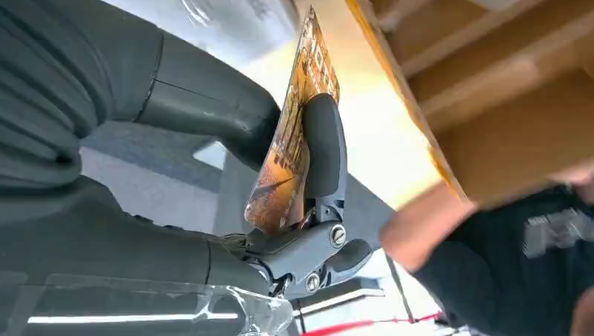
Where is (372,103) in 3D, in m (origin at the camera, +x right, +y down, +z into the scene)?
(0.075, -0.063, 0.314)

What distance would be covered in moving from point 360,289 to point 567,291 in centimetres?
475.8

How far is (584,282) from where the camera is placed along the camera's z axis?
67.6 centimetres

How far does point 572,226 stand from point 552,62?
0.74 meters

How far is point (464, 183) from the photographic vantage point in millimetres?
210

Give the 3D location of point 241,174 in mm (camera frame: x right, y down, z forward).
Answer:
(-229, 27, 1344)

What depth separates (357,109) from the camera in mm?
316

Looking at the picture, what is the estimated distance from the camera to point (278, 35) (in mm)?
194

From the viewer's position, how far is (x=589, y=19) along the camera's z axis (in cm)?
13.5

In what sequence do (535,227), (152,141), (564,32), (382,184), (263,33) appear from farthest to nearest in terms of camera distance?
1. (152,141)
2. (535,227)
3. (382,184)
4. (263,33)
5. (564,32)

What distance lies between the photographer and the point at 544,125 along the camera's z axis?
0.20m

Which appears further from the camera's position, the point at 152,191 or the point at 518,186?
the point at 152,191

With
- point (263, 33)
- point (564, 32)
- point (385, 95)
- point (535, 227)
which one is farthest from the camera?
point (535, 227)

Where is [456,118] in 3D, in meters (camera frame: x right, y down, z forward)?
(0.115, -0.036, 0.228)

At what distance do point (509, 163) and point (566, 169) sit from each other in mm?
29

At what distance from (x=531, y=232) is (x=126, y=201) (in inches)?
72.00

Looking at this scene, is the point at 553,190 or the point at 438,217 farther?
the point at 553,190

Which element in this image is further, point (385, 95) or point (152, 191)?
point (152, 191)

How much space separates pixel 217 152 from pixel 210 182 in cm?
33.7

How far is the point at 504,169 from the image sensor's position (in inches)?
7.87

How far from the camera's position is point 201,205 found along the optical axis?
2.01 meters

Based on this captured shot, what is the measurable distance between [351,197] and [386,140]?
2.00 metres

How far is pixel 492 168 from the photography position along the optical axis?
204 millimetres
